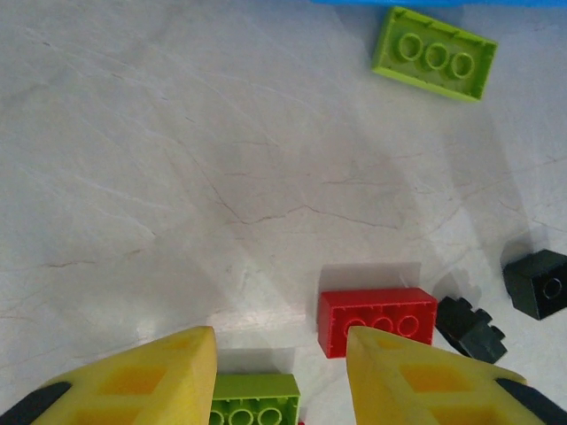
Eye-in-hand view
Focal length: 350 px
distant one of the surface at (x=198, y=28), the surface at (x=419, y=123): The surface at (x=419, y=123)
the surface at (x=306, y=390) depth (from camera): 21.7 centimeters
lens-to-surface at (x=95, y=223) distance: 17.7 centimeters
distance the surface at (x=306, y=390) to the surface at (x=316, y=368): 1.6 centimeters
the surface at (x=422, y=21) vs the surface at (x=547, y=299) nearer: The surface at (x=422, y=21)
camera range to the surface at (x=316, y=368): 21.6 centimeters
